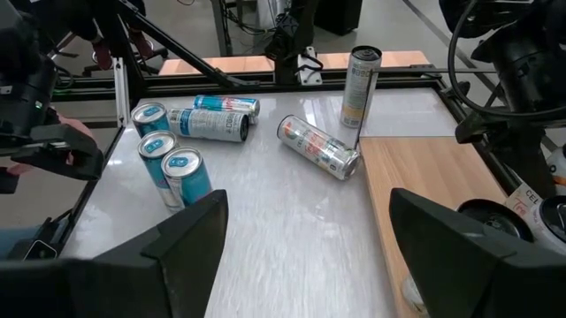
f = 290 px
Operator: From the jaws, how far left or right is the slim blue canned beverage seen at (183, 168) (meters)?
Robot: My estimate is 0.135 metres left.
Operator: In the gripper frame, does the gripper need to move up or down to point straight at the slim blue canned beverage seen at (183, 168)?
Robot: It's down.
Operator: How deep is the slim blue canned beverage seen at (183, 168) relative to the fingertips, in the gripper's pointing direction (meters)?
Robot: That'd be 0.239 metres.
